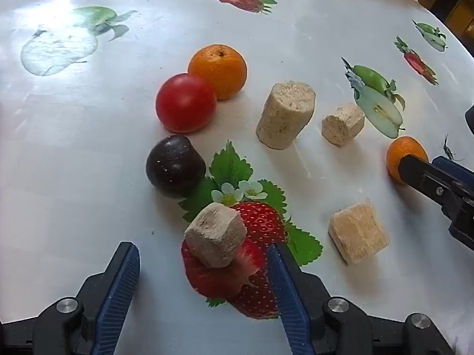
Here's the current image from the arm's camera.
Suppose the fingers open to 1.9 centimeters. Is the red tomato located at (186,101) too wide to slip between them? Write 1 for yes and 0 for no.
1
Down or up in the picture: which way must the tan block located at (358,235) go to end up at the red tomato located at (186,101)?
up
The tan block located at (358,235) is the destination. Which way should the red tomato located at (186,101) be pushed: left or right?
right
